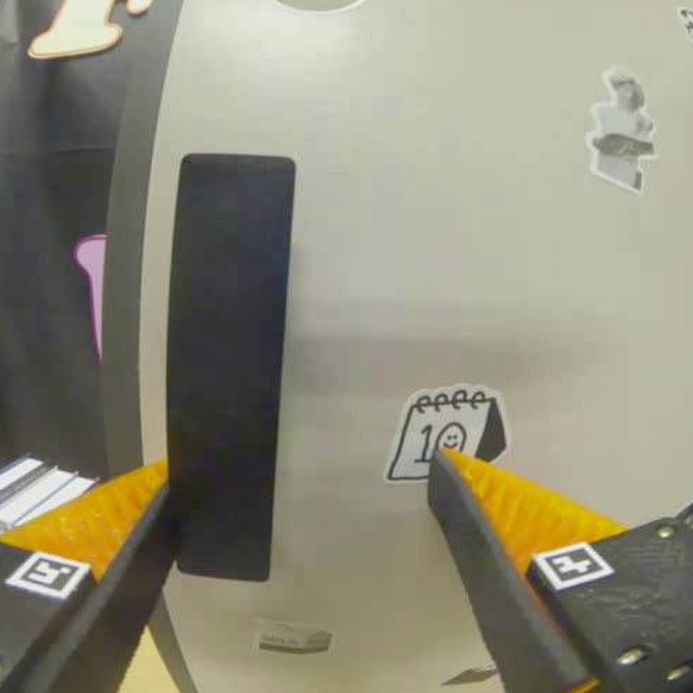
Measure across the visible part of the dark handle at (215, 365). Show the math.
Physical size ≈ 2.5 cm
Edges: (167, 362), (281, 370)
Size in the image = √((281 − 167)² + (370 − 362)²) = 114 px
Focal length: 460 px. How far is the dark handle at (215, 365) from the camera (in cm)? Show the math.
Distance = focal length × physical size ÷ size in the image = 460 × 2.5 ÷ 114 = 10.1 cm
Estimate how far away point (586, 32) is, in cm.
11.7
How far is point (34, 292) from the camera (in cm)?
57.8
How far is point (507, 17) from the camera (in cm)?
11.7
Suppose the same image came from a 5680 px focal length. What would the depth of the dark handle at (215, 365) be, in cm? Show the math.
Distance = focal length × physical size ÷ size in the image = 5680 × 2.5 ÷ 114 = 124.6 cm
